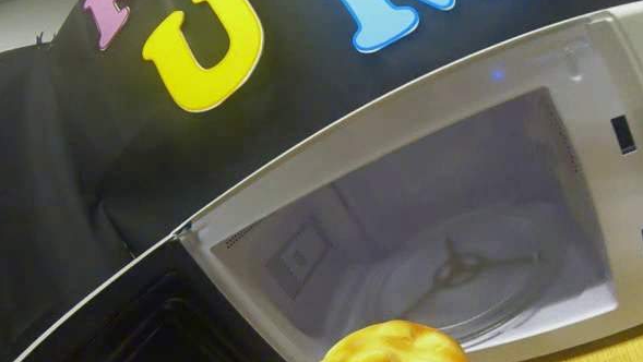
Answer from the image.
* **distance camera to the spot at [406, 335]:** 120 millimeters
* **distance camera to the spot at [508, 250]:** 297 millimeters
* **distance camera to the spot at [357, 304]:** 353 millimeters
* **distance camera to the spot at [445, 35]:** 454 millimeters
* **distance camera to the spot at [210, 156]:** 696 millimeters
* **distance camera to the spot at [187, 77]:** 671 millimeters
